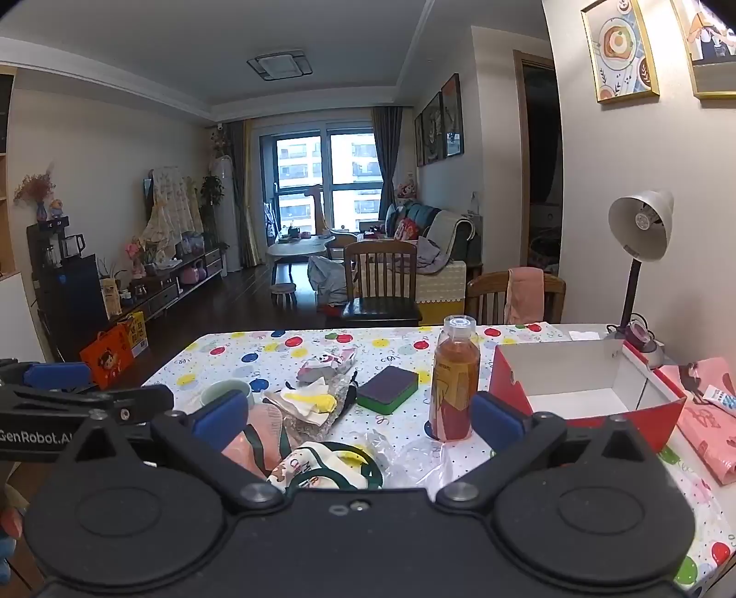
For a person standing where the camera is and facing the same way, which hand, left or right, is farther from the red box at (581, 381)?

Left.

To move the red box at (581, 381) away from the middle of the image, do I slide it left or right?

Right.

